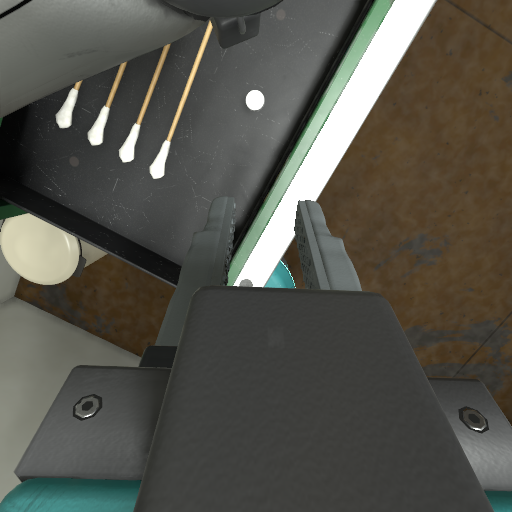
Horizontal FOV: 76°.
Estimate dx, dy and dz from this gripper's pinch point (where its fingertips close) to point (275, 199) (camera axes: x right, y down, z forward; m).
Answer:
(0.016, -0.040, 0.188)

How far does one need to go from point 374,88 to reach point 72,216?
0.398 metres

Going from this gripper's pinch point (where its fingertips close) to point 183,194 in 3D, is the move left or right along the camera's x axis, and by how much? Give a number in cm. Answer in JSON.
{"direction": "left", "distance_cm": 10.2}

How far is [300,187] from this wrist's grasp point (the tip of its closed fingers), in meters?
0.197

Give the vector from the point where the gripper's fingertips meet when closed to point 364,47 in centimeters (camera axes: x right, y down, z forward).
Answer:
(9.8, -17.5, 14.1)

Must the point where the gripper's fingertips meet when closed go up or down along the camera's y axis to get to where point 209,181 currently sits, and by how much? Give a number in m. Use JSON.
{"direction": "up", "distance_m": 0.077}

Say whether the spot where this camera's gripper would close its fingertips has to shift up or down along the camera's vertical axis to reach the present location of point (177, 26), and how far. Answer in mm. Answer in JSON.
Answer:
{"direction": "up", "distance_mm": 41}

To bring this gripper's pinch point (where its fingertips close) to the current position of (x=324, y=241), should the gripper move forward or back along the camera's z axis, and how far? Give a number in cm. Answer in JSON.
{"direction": "back", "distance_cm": 4.0}

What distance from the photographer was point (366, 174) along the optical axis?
123.2 cm

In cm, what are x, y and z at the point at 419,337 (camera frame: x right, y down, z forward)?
(71.6, 35.7, 142.4)

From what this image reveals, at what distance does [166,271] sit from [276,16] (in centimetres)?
33.3

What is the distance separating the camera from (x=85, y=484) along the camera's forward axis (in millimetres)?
46

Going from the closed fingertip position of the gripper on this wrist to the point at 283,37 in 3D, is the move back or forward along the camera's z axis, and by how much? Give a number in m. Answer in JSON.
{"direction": "forward", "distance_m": 0.210}

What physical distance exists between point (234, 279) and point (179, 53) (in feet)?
0.910

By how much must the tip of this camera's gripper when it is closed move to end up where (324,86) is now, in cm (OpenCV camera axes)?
(6.6, -15.4, 17.0)

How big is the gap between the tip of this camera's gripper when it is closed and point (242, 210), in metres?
0.277

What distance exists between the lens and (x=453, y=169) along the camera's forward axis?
47.61 inches

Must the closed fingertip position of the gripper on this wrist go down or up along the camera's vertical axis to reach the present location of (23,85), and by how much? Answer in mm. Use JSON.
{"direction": "up", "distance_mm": 24}

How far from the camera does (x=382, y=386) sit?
0.121 feet

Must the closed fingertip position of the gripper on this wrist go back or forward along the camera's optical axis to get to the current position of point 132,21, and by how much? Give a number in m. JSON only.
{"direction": "back", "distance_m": 0.087}
